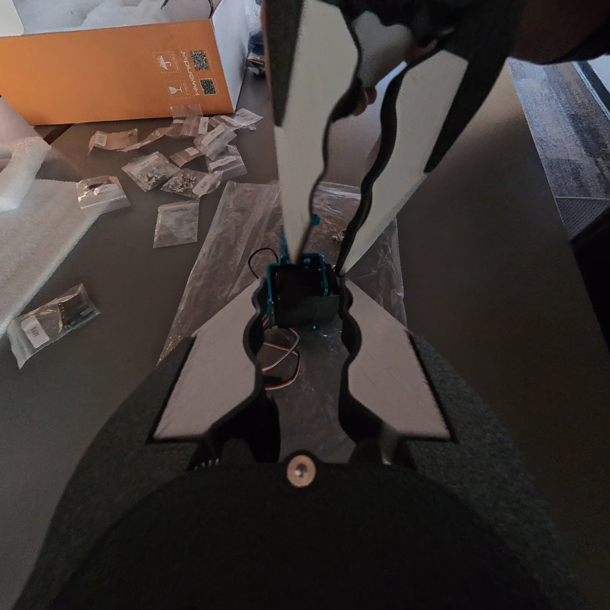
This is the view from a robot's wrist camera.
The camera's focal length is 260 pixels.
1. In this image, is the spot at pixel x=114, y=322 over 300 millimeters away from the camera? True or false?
False.
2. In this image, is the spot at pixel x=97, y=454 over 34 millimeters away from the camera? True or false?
True.
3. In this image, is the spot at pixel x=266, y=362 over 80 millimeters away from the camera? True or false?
True.
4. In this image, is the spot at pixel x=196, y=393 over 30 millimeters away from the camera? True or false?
True.
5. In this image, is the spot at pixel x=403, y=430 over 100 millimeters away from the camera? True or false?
False.
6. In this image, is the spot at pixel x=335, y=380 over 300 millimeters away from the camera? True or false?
False.
